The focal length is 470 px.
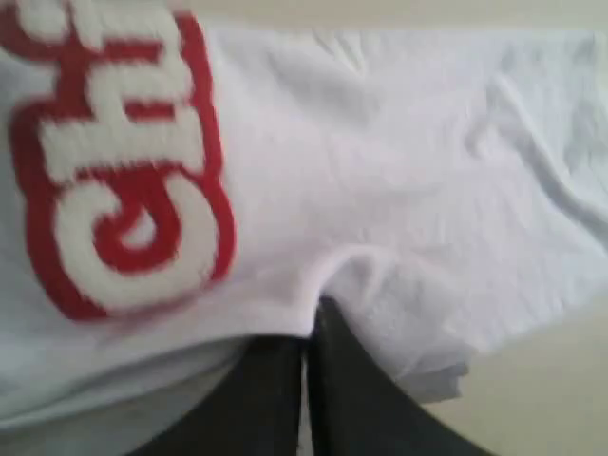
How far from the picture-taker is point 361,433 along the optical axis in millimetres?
63

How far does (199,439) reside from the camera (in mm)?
61

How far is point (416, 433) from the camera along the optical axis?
63 mm

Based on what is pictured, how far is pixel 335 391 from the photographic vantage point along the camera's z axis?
0.075m

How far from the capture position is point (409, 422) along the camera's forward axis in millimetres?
67

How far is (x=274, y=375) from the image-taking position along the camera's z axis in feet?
0.262

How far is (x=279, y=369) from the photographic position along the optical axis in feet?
0.270

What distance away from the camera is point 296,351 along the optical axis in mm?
93

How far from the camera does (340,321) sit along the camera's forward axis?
0.102 m
